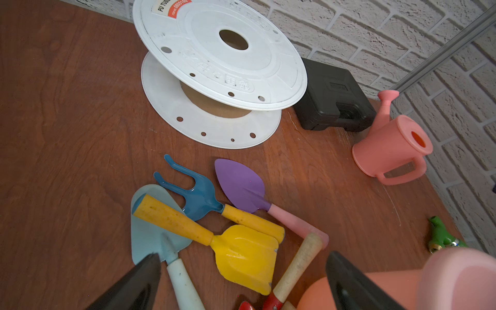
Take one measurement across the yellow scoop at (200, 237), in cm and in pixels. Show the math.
True span ≈ 18.7 cm
Edge pixels: (132, 209), (273, 268)
Apparent span = √((273 - 132)² + (268 - 209)²) = 153 px
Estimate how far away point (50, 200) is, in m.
0.200
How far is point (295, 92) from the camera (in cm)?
29.5
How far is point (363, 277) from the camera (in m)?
0.073
